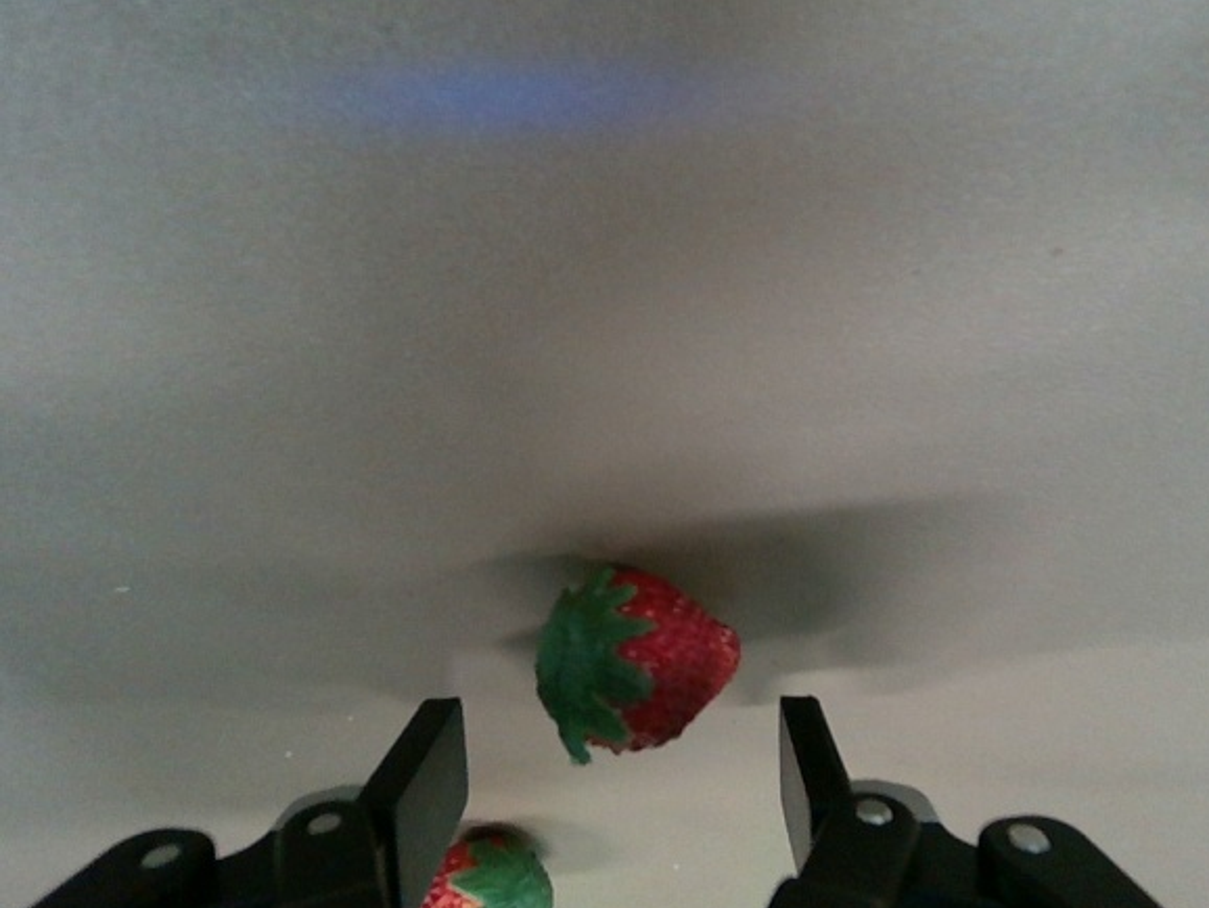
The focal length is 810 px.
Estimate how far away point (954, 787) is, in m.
0.195
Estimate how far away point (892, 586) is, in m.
0.152
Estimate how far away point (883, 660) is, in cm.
16.5
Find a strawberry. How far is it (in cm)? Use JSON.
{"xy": [634, 662], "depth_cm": 13.8}
